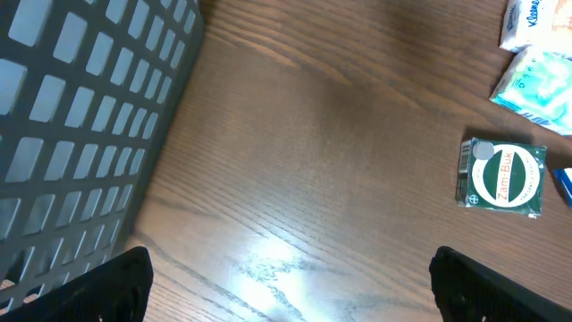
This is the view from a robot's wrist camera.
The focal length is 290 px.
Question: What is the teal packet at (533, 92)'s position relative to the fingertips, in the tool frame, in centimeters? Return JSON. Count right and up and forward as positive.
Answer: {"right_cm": 21.6, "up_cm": 1.6, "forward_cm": 18.4}

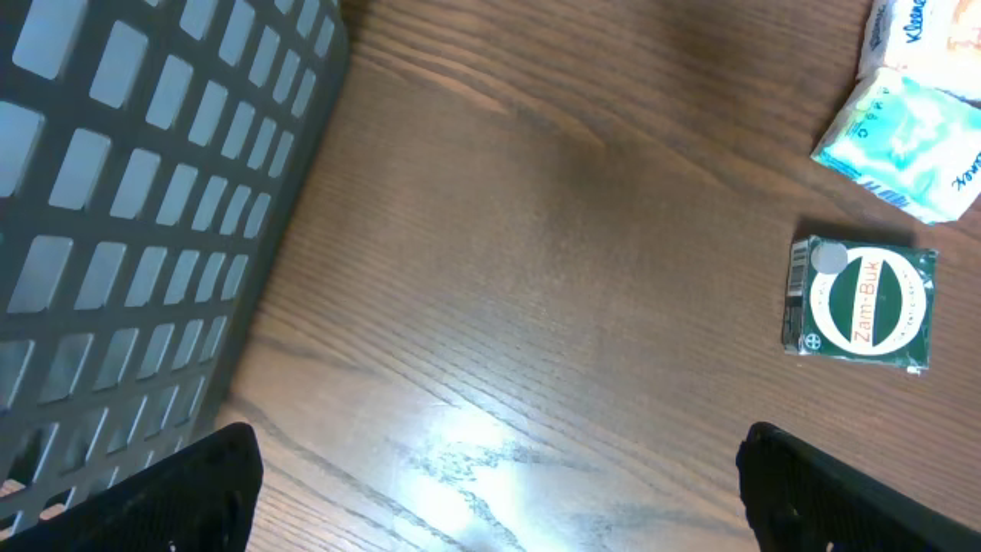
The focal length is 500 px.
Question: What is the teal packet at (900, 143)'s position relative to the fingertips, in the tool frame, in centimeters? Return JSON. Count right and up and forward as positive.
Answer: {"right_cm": 21.1, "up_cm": 2.2, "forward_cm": 18.9}

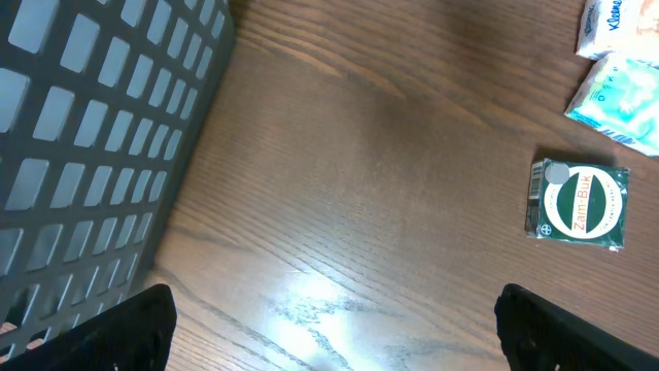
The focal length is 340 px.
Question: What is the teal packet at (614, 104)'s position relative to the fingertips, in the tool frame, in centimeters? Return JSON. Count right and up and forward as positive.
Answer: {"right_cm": 21.7, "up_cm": 1.7, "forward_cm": 18.5}

